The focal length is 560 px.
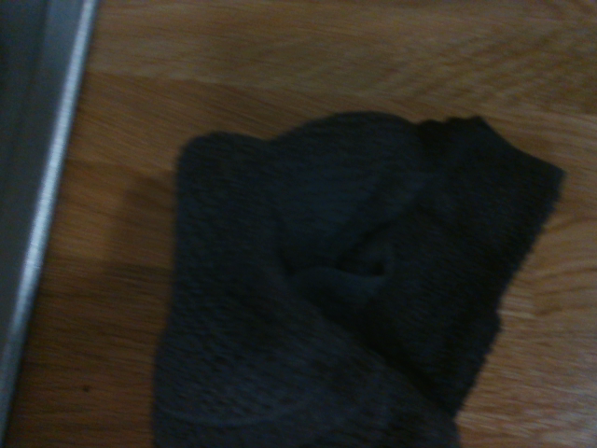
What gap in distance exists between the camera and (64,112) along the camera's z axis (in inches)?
12.13

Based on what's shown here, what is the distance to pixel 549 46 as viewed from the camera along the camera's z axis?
0.291 metres

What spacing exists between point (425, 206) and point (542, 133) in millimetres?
80

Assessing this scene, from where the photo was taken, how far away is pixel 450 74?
0.293 m

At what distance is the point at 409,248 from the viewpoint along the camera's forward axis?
240 mm

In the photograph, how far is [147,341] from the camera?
278mm

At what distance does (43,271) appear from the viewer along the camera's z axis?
291mm

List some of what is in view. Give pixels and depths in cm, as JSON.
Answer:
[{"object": "sink", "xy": [47, 187], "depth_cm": 29.7}]

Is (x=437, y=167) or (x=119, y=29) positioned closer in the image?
(x=437, y=167)

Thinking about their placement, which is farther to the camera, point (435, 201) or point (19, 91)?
point (19, 91)

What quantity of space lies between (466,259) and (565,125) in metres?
0.094

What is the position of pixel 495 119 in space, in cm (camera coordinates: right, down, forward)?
(9.8, -5.0, 28.5)

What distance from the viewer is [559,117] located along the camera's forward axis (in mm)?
281

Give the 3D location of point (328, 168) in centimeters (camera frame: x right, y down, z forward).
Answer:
(1.2, -2.0, 22.9)

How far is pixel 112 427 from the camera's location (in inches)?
10.62

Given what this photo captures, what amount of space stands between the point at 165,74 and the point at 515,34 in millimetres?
186

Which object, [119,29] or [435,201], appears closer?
[435,201]

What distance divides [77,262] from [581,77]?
0.270m
